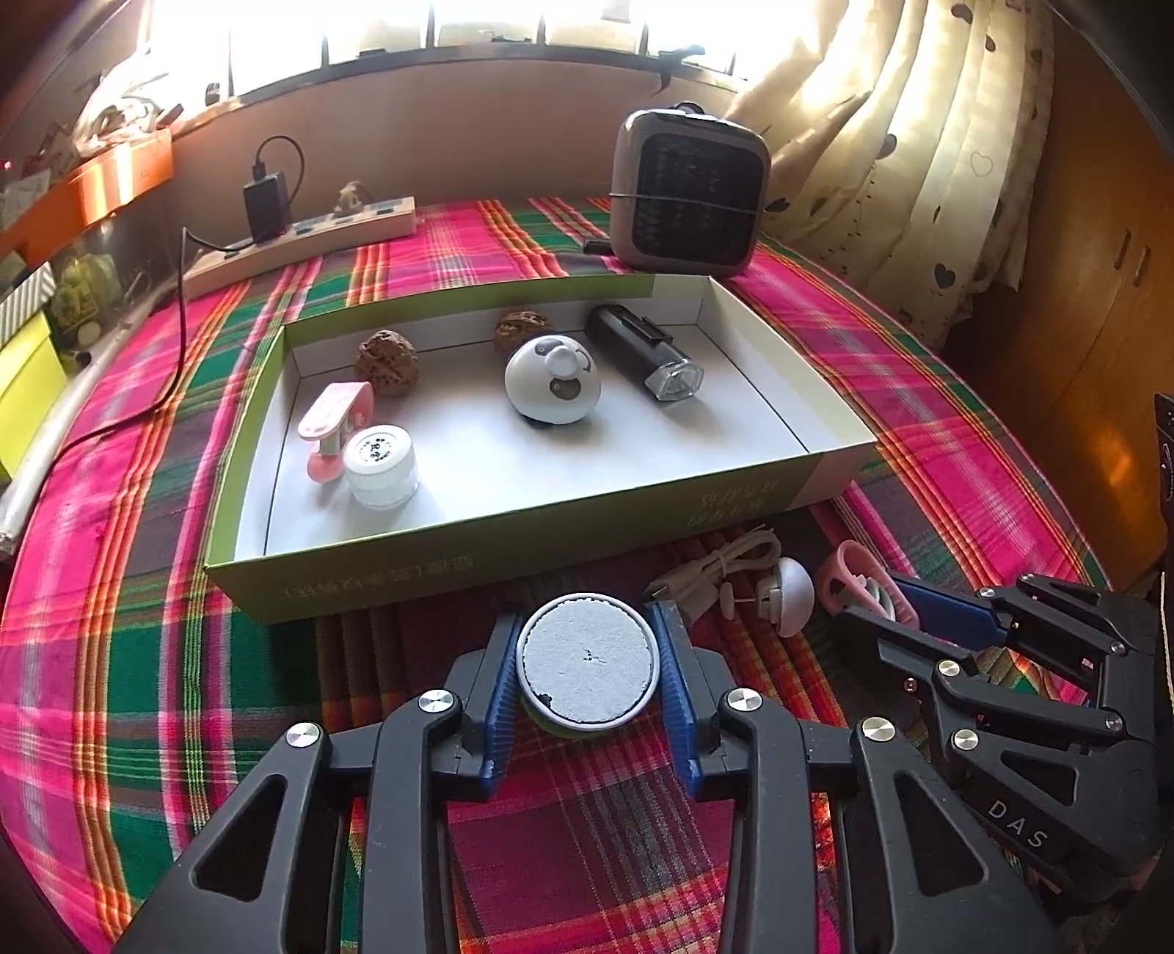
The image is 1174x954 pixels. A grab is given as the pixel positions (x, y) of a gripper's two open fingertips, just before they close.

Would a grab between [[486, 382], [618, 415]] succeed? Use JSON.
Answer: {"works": true}

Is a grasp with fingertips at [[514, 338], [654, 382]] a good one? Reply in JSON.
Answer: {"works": false, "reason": "slips"}

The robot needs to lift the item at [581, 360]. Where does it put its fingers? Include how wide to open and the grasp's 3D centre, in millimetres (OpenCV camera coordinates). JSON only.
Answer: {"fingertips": [[483, 390], [622, 397]], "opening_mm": 62, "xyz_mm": [-15, -47, 197]}

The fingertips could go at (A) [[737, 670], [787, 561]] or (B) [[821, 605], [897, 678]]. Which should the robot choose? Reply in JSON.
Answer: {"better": "A", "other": "misses"}

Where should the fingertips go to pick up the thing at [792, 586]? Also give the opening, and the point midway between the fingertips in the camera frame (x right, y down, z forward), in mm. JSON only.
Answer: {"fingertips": [[724, 577], [811, 659]], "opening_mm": 42, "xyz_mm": [60, 40, 138]}

